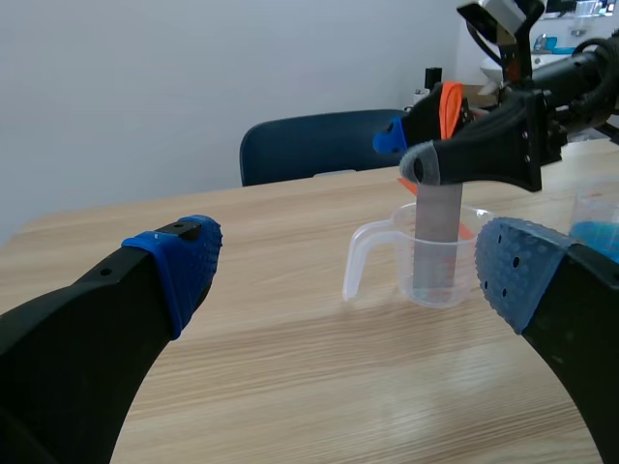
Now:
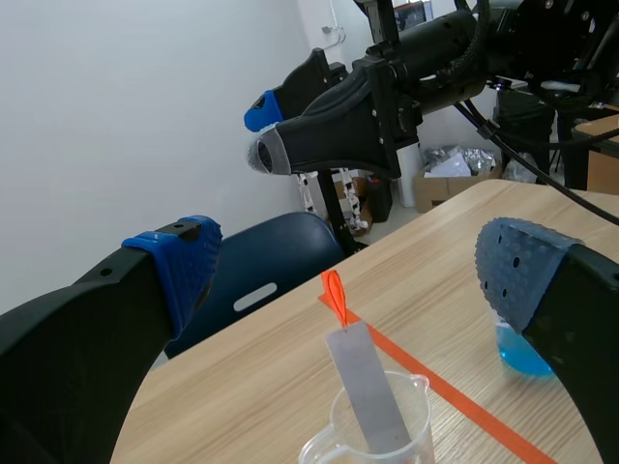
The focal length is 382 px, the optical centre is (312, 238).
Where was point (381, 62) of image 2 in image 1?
moved
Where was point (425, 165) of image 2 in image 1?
hidden
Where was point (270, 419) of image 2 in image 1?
[326, 238]
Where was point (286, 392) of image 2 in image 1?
[346, 227]
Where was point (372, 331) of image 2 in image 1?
hidden
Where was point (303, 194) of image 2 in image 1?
hidden
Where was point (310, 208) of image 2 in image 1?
hidden
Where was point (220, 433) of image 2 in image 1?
[280, 235]
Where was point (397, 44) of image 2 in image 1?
moved
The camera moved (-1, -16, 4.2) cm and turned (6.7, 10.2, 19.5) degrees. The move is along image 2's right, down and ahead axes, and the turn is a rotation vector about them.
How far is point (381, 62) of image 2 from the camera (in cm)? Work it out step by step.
Match in image 1: it moved, so can't triangulate
Estimated depth ≈ 19.8 cm
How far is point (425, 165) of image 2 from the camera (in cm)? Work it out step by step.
Match in image 1: hidden, so can't triangulate
Estimated depth ≈ 267.3 cm
